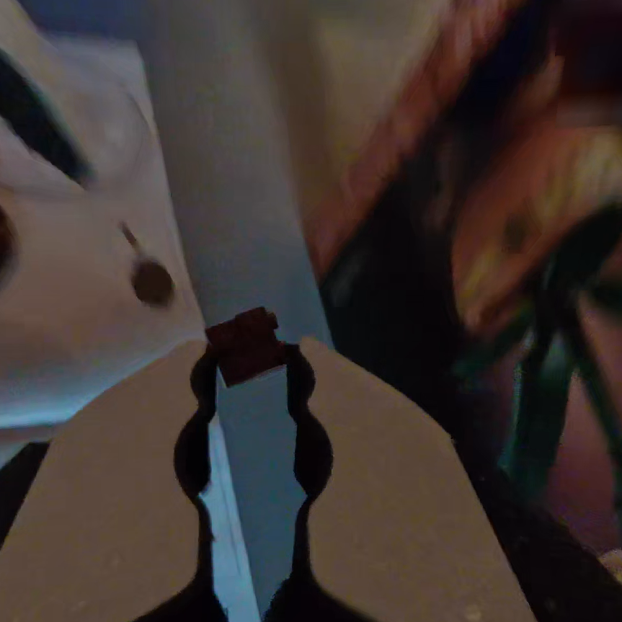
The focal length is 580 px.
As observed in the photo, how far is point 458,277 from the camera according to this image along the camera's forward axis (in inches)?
7.53

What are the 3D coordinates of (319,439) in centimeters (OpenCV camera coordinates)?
(0.1, 2.2, 9.4)

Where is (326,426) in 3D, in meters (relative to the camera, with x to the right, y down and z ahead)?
(0.002, 0.020, 0.096)

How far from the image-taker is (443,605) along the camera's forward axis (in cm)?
6.6

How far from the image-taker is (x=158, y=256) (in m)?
0.252

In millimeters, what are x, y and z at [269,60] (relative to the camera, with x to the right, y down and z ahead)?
(-26, -138, 351)

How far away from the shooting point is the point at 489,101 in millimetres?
184

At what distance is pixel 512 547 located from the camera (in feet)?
0.247

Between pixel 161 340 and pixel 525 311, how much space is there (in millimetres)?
133

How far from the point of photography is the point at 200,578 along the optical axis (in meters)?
0.067

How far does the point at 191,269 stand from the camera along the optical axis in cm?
25.6

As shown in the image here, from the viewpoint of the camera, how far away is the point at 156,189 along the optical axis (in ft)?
0.889

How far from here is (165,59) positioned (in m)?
0.318
